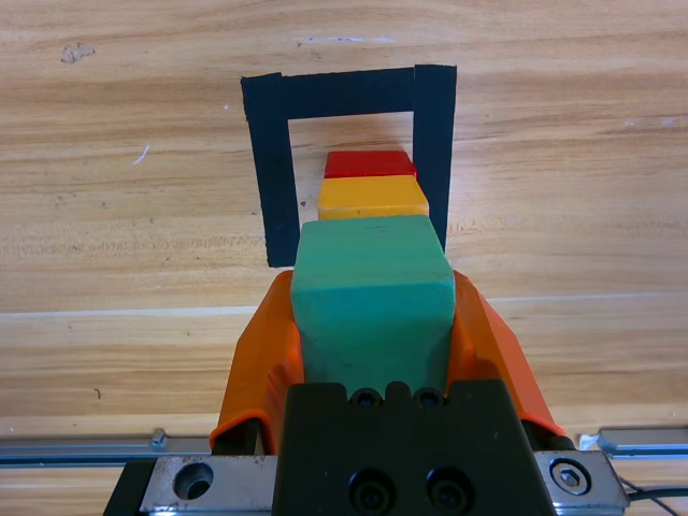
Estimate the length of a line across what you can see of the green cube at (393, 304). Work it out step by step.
Real size ≈ 4.4 cm
Edge pixels: (293, 310), (455, 301)
Size in pixels = sqrt((455 - 293)^2 + (310 - 301)^2) = 162 px
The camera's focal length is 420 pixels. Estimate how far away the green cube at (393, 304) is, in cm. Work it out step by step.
Depth = focal length * real size / size in pixels = 420 * 4.4 / 162 = 11.4 cm
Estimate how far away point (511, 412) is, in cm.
7.8
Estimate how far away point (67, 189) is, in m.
0.23
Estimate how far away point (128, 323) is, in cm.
27.1
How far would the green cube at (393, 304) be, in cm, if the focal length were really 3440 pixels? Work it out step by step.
Depth = focal length * real size / size in pixels = 3440 * 4.4 / 162 = 93.4 cm
